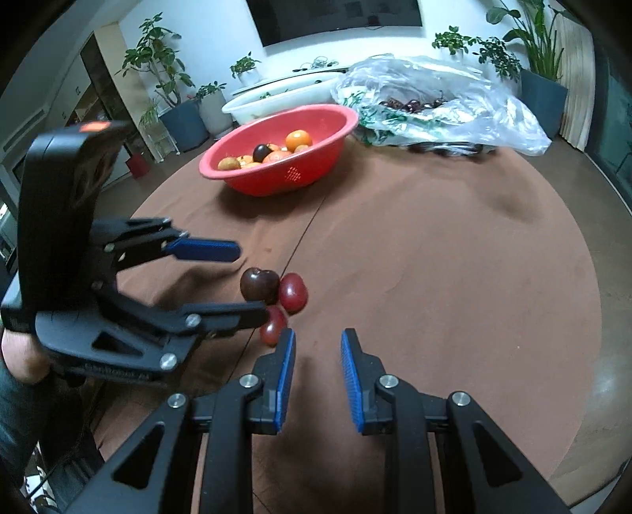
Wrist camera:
[request] What's the length of the vector from the surface at (178, 138) to the surface at (468, 280)? Roughly is fine. Use a full sentence.
[reply] As the crow flies, the surface at (178, 138) to the surface at (468, 280) is 278 cm.
[request] What's the length of the vector from the surface at (202, 363) to the surface at (153, 256)? Roughly is fine. Use a full sentence.
[reply] As the crow flies, the surface at (202, 363) to the surface at (153, 256) is 9 cm.
[request] What's the length of the vector from the surface at (356, 123) to the surface at (170, 162)? Roughly is fine. Use a full sentence.
[reply] As the crow flies, the surface at (356, 123) to the surface at (170, 162) is 274 cm.
[request] Which one is closer up, the surface at (178, 138) or the surface at (202, 363)? Use a full sentence.
[reply] For the surface at (178, 138) versus the surface at (202, 363), closer to the camera is the surface at (202, 363).
